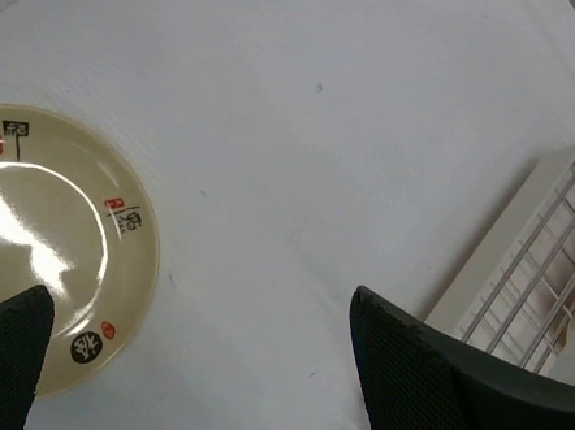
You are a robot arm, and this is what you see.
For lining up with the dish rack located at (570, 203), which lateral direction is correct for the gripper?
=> right
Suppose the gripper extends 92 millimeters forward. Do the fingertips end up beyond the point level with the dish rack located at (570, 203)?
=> nope
